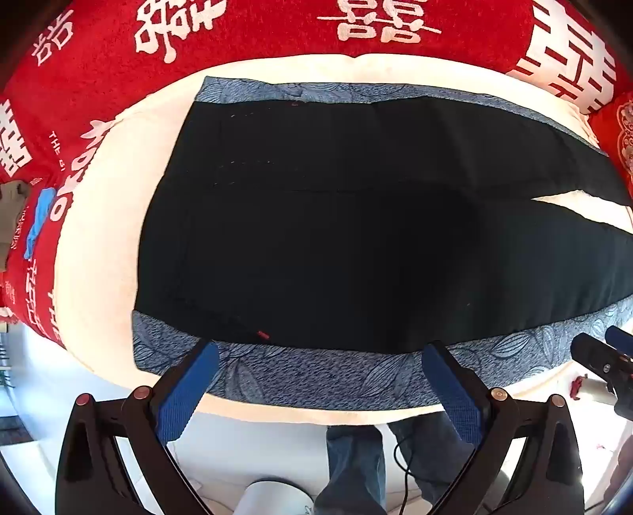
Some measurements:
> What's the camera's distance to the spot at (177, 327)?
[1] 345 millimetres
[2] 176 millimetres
2
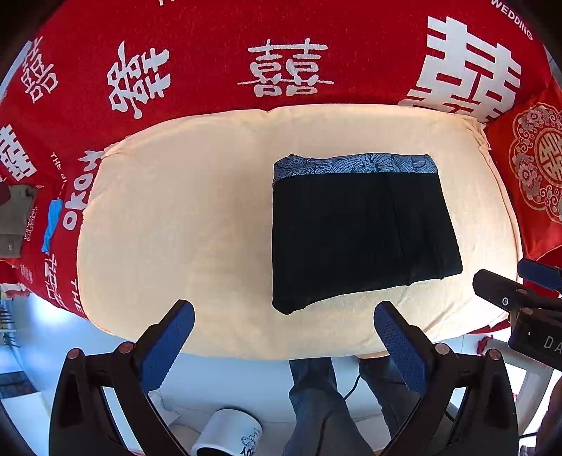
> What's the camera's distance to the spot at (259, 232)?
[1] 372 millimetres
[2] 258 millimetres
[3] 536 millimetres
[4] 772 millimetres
1
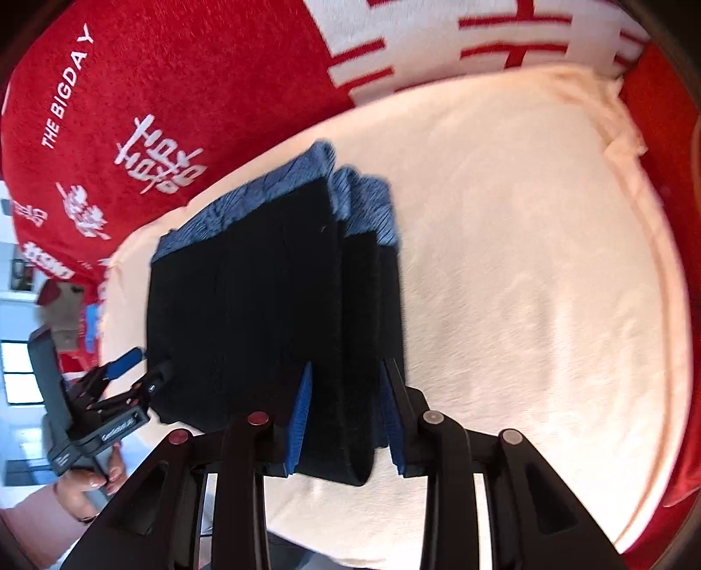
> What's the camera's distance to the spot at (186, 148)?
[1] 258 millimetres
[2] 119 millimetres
1
